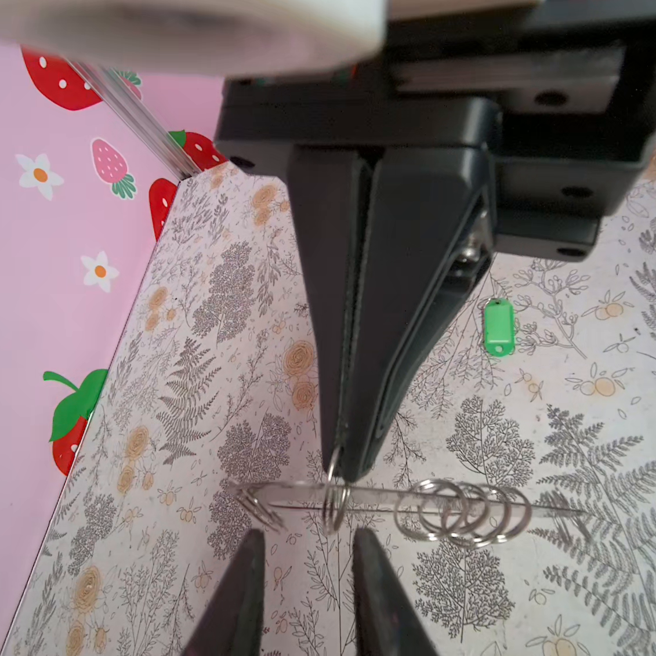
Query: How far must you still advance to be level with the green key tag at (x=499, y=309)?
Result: Still 23.6 centimetres.
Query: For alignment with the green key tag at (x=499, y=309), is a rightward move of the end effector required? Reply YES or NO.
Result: YES
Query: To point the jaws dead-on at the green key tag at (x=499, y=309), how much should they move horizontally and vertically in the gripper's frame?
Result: Move the gripper 16.3 centimetres right and 4.8 centimetres down.
